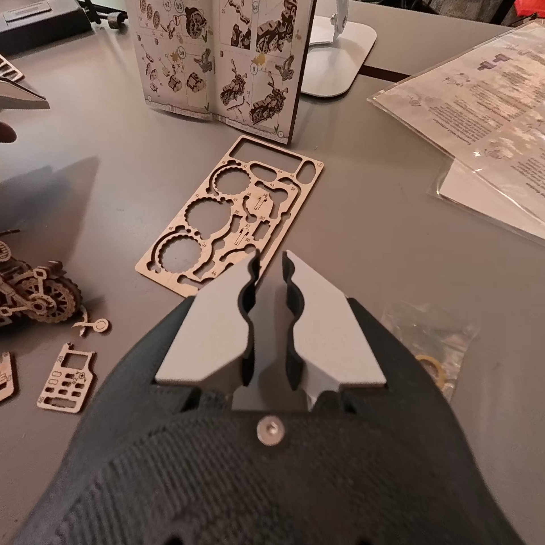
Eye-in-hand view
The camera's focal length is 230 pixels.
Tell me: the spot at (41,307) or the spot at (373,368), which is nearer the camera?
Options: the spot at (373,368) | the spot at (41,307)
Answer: the spot at (373,368)
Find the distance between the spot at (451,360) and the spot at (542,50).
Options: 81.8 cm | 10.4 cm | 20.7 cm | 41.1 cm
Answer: 41.1 cm
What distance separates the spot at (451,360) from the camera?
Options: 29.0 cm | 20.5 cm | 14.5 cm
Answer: 14.5 cm
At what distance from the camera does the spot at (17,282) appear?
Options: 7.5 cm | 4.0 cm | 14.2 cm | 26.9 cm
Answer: 14.2 cm
